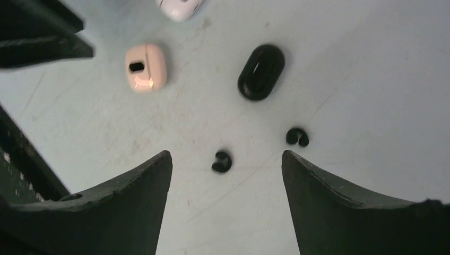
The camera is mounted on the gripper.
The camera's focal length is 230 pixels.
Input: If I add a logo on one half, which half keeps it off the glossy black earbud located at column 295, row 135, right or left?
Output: left
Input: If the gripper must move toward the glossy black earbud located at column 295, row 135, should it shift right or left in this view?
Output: right
